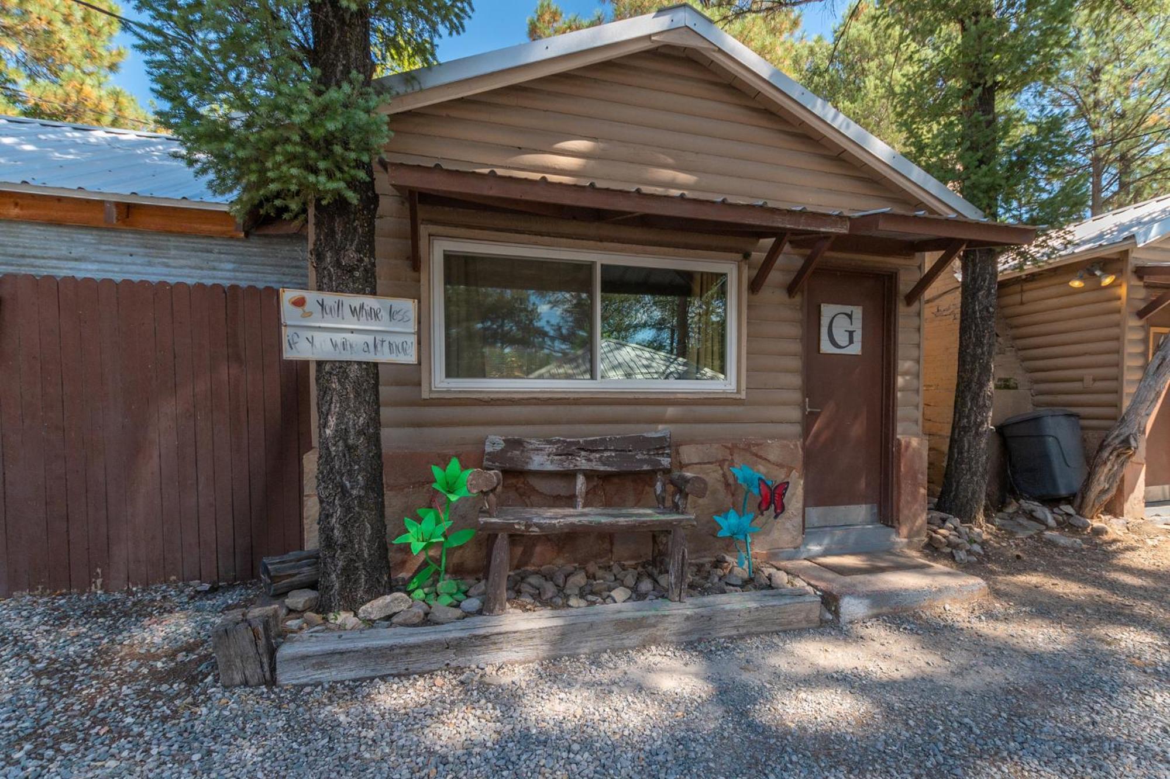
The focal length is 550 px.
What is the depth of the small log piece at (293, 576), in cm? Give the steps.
Opposite edges: (261, 578), (320, 567)
Real size ≈ 34.2 cm
Size in pixels = sqrt((320 - 261)^2 + (578 - 567)^2) = 60 px
Depth = focal length * real size / size in pixels = 550 * 34.2 / 60 = 313.5 cm
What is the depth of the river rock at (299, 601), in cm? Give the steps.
Opposite edges: (283, 600), (318, 600)
Real size ≈ 18.8 cm
Size in pixels = 318 - 283 = 35 px
Depth = focal length * real size / size in pixels = 550 * 18.8 / 35 = 295.4 cm
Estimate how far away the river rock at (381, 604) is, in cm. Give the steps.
Opposite edges: (358, 617), (409, 597)
Real size ≈ 29.5 cm
Size in pixels = sqrt((409 - 358)^2 + (617 - 597)^2) = 55 px
Depth = focal length * real size / size in pixels = 550 * 29.5 / 55 = 295.0 cm
